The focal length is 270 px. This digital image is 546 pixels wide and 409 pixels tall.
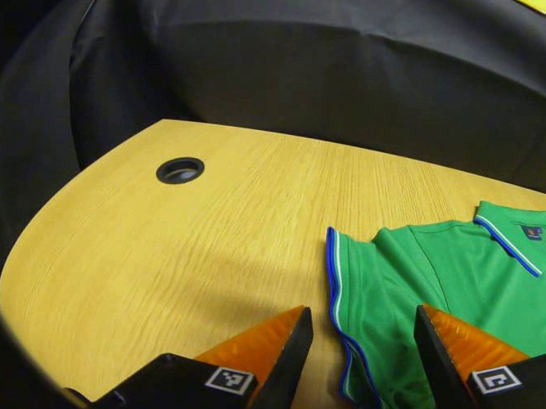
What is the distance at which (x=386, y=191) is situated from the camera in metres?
0.251

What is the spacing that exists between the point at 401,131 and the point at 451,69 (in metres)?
0.120

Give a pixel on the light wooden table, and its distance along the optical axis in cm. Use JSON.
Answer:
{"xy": [175, 259], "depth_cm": 17.0}

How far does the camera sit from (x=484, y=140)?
0.267 metres

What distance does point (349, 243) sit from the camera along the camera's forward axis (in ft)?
0.568

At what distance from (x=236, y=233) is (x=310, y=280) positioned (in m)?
0.067

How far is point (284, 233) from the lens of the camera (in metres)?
0.196

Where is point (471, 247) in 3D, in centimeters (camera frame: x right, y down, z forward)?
(17.2, 4.6, 18.0)

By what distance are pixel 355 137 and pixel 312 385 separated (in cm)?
32.5

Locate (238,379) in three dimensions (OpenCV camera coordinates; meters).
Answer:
(-0.019, 0.066, 0.071)

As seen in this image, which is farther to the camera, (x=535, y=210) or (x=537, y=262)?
(x=535, y=210)

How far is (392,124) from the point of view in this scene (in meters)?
0.304

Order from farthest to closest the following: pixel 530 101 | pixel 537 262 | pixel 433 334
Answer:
pixel 530 101 → pixel 537 262 → pixel 433 334

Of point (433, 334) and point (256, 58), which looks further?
point (256, 58)

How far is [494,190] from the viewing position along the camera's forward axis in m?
0.267

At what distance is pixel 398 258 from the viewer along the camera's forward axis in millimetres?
165

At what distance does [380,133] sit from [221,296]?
0.296 m

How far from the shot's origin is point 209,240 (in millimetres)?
187
